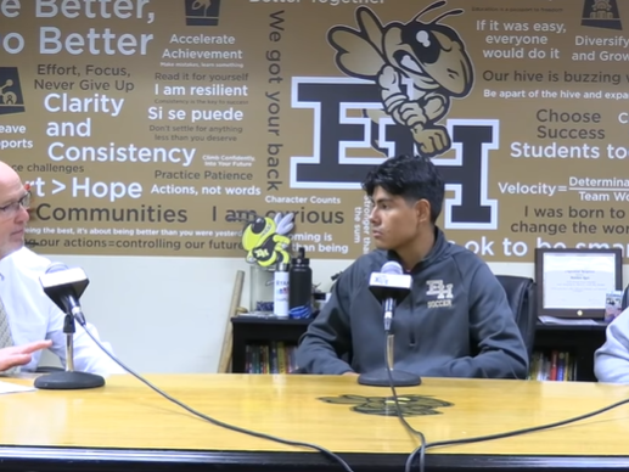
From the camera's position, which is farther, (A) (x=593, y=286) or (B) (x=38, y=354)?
(A) (x=593, y=286)

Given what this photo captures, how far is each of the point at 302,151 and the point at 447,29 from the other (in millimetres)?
910

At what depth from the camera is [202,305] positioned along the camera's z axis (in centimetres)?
396

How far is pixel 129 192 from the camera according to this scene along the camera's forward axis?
3.97m

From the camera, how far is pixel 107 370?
2.27 metres

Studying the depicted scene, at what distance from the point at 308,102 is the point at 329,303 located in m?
1.61

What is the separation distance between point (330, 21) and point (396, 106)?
1.70 feet

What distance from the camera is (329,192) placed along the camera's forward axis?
3894 mm

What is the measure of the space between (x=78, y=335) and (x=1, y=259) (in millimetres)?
306

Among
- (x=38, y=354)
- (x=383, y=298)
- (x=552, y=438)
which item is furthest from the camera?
(x=38, y=354)

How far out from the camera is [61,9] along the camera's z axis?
3979mm

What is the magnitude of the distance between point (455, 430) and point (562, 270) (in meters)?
2.53

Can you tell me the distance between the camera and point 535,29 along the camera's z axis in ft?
12.5

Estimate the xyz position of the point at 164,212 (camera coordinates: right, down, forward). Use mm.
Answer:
(-723, -115, 3962)

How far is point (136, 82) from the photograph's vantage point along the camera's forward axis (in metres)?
3.96

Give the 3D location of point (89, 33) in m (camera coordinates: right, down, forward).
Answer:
(-1.09, -0.98, 3.97)

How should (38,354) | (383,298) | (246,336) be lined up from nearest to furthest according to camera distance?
1. (383,298)
2. (38,354)
3. (246,336)

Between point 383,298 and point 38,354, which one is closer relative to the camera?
point 383,298

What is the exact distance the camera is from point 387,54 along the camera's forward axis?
3.87 meters

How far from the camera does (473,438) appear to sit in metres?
1.33

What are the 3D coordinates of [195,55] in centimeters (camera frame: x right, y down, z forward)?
(-58, -88, 395)

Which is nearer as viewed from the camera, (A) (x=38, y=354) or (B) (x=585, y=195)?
(A) (x=38, y=354)

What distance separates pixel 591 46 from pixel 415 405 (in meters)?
2.73
